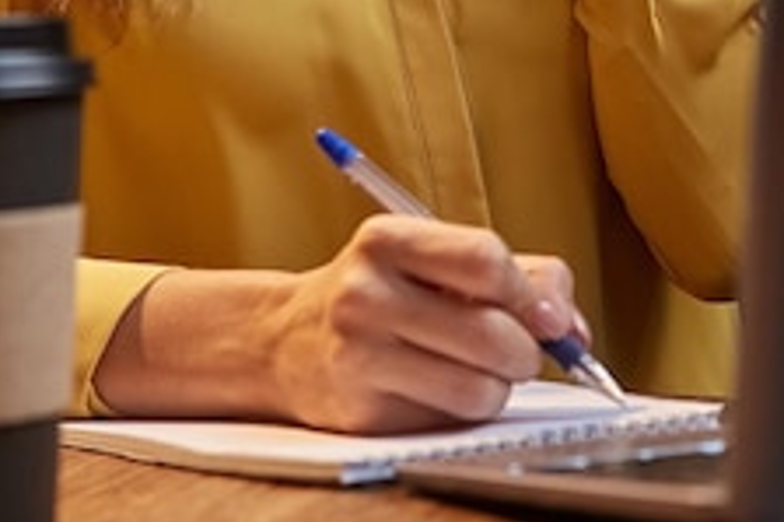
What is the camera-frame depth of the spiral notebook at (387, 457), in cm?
139.6
